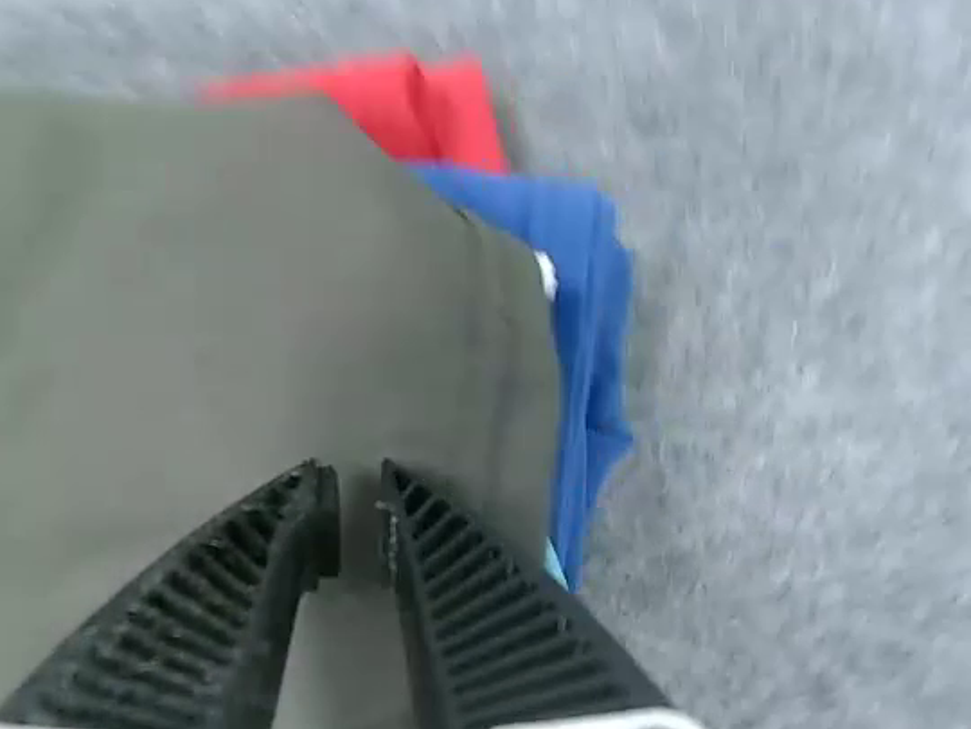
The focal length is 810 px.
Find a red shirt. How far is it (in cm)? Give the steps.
Position in the image: (396, 96)
Edge pixels: (221, 80), (496, 118)
Apparent size = √((496 − 221)² + (118 − 80)²) = 278 px
Physical size ≈ 7.6 cm
Distance = focal length × physical size ÷ apparent size = 810 × 7.6 ÷ 278 = 22.1 cm
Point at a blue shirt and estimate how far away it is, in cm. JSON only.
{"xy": [585, 319], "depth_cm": 19.2}
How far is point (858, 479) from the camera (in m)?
0.24
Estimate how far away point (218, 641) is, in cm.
9.4
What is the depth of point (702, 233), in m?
0.24
